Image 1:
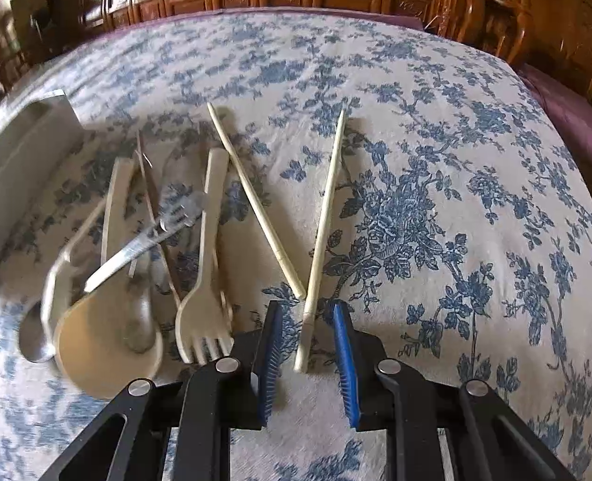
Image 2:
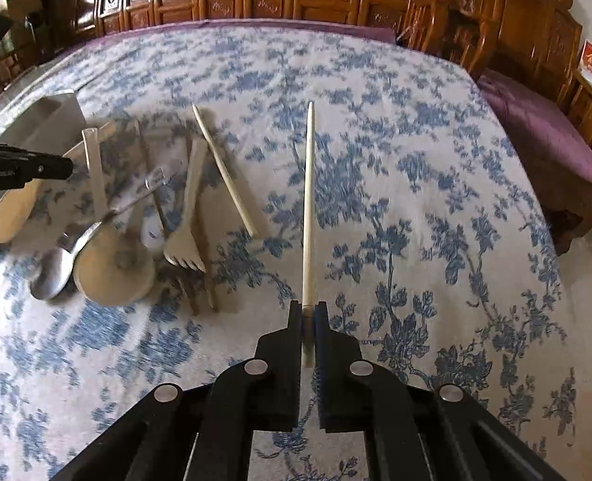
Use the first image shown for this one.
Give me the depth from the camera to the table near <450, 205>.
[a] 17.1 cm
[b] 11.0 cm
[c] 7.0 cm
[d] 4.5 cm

[a]

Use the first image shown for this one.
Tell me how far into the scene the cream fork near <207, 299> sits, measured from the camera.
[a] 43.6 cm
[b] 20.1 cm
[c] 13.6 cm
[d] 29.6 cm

[c]

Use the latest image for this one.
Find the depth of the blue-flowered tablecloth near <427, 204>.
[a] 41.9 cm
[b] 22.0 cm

[b]

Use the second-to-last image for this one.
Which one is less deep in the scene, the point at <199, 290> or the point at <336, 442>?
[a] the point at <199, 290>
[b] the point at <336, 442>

[b]

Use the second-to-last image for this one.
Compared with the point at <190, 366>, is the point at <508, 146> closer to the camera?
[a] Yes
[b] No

[b]

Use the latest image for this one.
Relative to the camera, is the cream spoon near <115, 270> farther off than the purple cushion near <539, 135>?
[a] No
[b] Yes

[a]

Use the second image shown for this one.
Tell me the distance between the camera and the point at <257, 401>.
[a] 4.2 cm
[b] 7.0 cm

[b]

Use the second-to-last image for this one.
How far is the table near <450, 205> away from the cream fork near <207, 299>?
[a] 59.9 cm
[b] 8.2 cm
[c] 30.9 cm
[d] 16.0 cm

[d]

